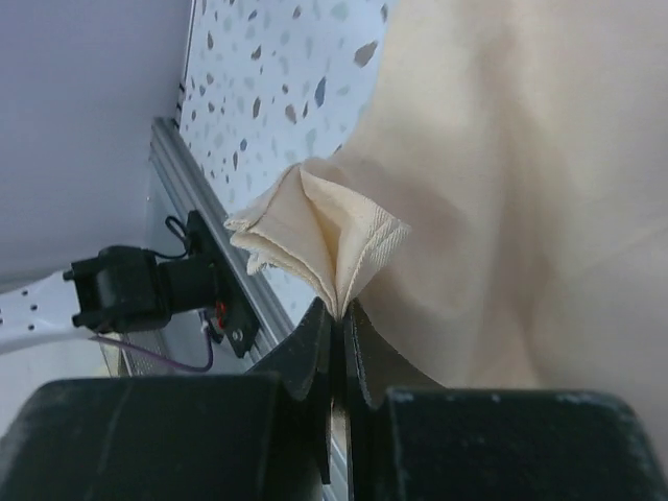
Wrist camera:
When the point at (208, 280) and the point at (576, 222) are compared by camera distance, the farther is the point at (208, 280).
When the point at (44, 150) and the point at (74, 278) are compared by camera distance, the farther is the point at (44, 150).
When the point at (88, 23) and the point at (389, 179) are compared by camera distance, the farther is the point at (88, 23).
